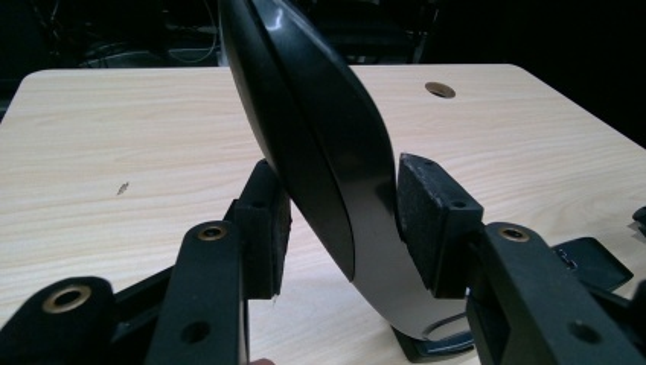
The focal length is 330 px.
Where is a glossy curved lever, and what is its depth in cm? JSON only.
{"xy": [313, 113], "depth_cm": 7.0}
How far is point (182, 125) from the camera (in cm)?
36.3
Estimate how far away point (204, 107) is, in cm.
39.3
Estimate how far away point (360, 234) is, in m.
0.093
